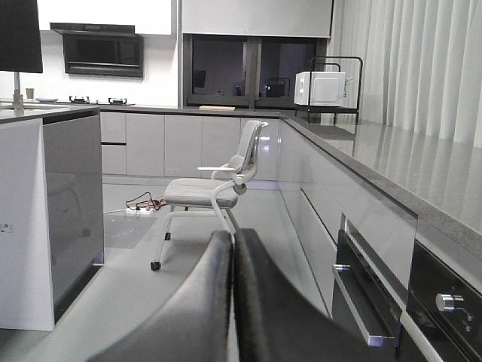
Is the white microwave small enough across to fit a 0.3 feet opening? No
